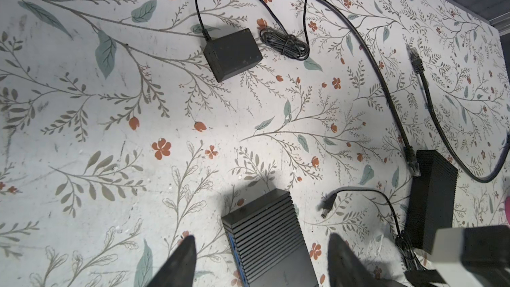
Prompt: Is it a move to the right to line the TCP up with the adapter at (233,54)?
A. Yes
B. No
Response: B

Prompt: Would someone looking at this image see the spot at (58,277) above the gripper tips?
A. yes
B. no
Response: B

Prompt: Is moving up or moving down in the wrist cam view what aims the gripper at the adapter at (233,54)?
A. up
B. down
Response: A

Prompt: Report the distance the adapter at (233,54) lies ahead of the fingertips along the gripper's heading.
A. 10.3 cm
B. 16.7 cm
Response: B

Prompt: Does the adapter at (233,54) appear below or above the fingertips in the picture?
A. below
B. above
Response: B

